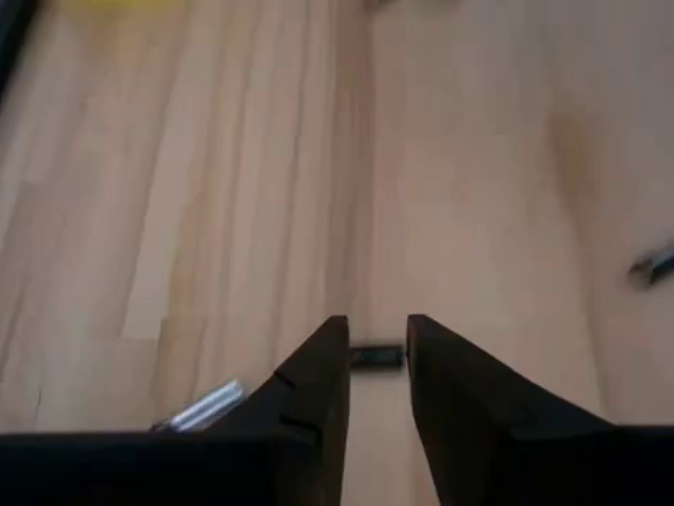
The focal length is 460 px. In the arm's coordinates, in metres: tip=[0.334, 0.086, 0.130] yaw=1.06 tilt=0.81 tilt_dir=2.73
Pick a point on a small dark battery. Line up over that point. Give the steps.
Small dark battery: pixel (377, 357)
Spot straight below the gripper: (390, 410)
Offset right in the picture ≈ -0.006 m
Offset up in the picture ≈ 0.024 m
Picture right, in the arm's axes = (cos(yaw), sin(yaw)) = (cos(1.06), sin(1.06)) = (0.489, 0.872)
Picture up, in the arm's axes = (-sin(yaw), cos(yaw)) = (-0.872, 0.489)
Move = offset right * picture right + offset up * picture up = -0.006 * (0.489, 0.872) + 0.024 * (-0.872, 0.489) = (-0.024, 0.007) m
Goal = tip + move = (0.334, 0.086) + (-0.024, 0.007) = (0.310, 0.093) m
Length of the move = sqrt((-0.024)^2 + 0.007^2) = 0.025 m
Lined up already (within 0.02 m)? 0.025 >= 0.02, so no
